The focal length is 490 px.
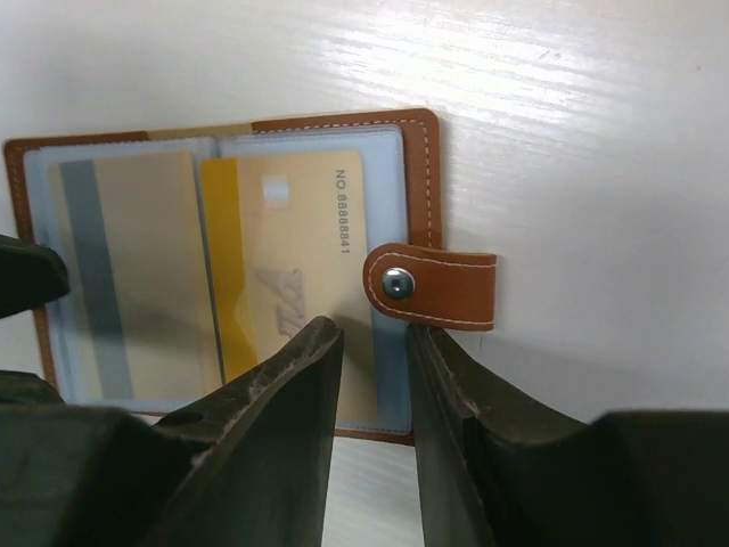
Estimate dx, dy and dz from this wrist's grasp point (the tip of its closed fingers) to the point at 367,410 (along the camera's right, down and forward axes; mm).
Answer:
(-2, 27, 11)

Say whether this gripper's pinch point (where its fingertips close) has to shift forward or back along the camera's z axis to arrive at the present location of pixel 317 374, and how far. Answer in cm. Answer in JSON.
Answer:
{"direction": "back", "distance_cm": 4.5}

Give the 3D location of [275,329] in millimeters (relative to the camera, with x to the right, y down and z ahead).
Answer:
(-29, 19, 164)

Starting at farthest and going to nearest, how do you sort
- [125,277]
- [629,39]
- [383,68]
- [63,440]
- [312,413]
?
[125,277]
[383,68]
[629,39]
[312,413]
[63,440]

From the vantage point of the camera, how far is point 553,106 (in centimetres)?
12.9

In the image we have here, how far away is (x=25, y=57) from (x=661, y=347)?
24.0 cm

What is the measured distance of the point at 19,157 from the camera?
18.4cm

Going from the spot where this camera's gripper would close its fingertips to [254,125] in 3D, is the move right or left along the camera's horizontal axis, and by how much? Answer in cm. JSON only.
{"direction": "left", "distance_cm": 3.7}

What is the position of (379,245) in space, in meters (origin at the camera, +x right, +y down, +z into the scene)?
(0.005, -0.008, 0.147)

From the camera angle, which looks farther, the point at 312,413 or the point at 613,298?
the point at 613,298

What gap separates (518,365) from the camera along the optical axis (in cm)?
14.5

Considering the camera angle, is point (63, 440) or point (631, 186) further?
point (631, 186)

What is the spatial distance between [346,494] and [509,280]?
97mm

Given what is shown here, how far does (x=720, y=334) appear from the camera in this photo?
0.125m

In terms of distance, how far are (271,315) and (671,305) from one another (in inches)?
4.65

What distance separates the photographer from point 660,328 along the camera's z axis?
13.0cm

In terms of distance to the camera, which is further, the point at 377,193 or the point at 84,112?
the point at 84,112

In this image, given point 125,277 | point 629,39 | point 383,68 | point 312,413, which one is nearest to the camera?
point 312,413

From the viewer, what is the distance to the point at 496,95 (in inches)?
5.26

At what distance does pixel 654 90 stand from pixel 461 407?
9.8 cm

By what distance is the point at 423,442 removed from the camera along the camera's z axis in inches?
4.69

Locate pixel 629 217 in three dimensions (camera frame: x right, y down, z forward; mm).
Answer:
(71, -15, 128)

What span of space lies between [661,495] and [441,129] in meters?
0.124

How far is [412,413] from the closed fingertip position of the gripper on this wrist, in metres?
0.028

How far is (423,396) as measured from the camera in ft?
0.383

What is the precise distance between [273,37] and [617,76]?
10.1 centimetres

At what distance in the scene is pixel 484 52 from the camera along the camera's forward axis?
0.133 m
